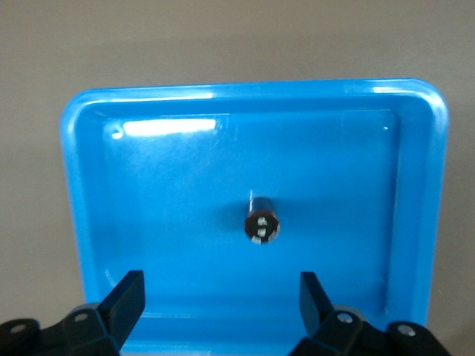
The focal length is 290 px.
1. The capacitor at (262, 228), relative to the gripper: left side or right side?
Right.
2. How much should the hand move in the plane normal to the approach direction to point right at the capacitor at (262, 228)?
27 mm right; 22 mm up.
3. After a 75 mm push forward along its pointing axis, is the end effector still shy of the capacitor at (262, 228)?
No.
